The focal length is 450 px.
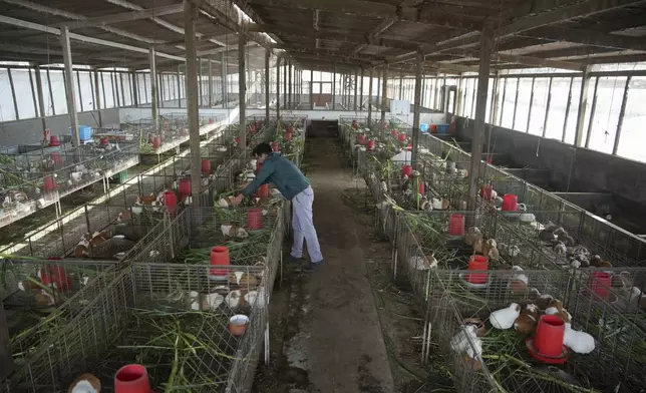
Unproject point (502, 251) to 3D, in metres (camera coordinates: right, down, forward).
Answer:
(2.51, 0.77, 6.34)

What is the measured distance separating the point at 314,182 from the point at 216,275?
9.92 metres

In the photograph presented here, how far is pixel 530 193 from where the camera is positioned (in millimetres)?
9359

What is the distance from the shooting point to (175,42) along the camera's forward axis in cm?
1917

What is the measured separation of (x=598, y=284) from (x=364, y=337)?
270 cm

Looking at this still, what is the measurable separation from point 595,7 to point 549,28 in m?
2.32

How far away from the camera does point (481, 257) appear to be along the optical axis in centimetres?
529

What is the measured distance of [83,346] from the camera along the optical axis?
3.81 m

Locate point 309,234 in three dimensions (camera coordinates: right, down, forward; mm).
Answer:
(-231, 642, 7723)

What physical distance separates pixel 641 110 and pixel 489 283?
847cm

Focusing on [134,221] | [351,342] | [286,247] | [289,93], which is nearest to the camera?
[351,342]

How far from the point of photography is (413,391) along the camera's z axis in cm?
477

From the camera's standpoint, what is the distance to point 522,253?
6.15m

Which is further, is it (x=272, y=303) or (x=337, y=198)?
(x=337, y=198)

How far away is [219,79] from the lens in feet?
132

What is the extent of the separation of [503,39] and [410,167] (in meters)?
3.36

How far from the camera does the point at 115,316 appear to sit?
4.27 metres

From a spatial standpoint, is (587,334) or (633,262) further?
(633,262)

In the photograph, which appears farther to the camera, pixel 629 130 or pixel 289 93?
pixel 289 93

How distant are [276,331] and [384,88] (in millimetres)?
14685

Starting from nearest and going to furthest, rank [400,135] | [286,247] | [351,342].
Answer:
[351,342], [286,247], [400,135]

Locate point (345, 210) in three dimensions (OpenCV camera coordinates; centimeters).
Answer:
(58, 35, 1159)

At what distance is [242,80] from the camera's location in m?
12.7
